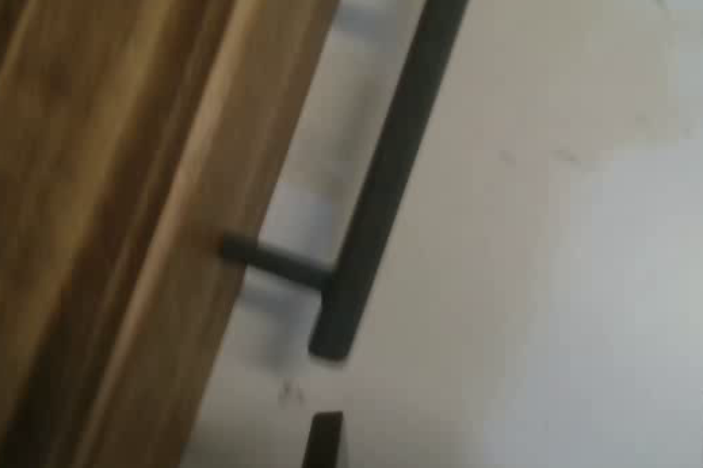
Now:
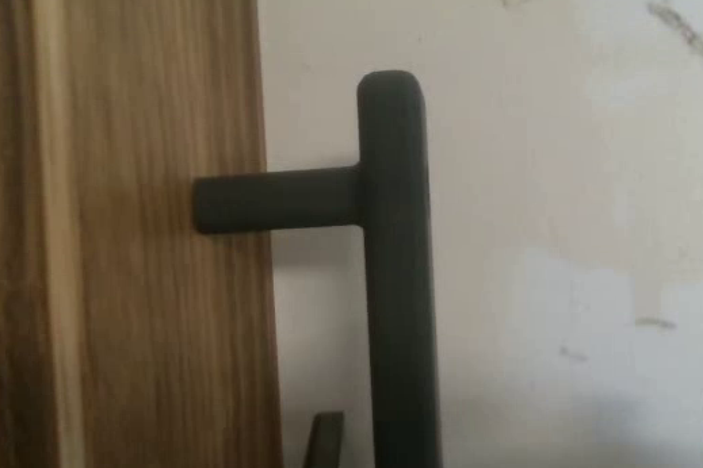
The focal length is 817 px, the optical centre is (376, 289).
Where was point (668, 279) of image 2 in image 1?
[587, 134]
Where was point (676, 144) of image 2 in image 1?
[623, 52]
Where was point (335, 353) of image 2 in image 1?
[353, 102]
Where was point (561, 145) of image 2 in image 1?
[554, 25]
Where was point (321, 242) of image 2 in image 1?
[374, 25]
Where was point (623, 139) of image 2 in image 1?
[593, 37]
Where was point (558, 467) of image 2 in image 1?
[472, 229]
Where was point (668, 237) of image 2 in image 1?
[597, 108]
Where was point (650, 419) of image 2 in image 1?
[542, 218]
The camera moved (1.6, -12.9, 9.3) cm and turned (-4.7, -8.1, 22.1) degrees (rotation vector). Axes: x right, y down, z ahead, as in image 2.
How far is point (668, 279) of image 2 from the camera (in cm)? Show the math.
In image 1: (587, 134)
Lens distortion: small
Corrected for the turn = (587, 134) rotated by (4.7, 8.1, -22.1) degrees = (626, -40)
Shift in y = -40 − 279 = -319 px
Pixels from centre = -40 − 289 = -329 px
Depth = (focal length × move down − pixels from centre × move ahead) / shift = (817 × (-12.9) − (-329) × 9.3) / (-319) = (-10539.3 − (-3059.7)) / (-319) = -7479.6 / (-319) = 23.4 cm
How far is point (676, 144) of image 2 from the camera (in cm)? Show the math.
In image 1: (623, 52)
Lens distortion: small
Corrected for the turn = (623, 52) rotated by (4.7, 8.1, -22.1) degrees = (631, -140)
Shift in y = -140 − 144 = -284 px
Pixels from centre = -140 − 289 = -429 px
Depth = (focal length × move down − pixels from centre × move ahead) / shift = (817 × (-12.9) − (-429) × 9.3) / (-284) = (-10539.3 − (-3989.7)) / (-284) = -6549.6 / (-284) = 23.1 cm
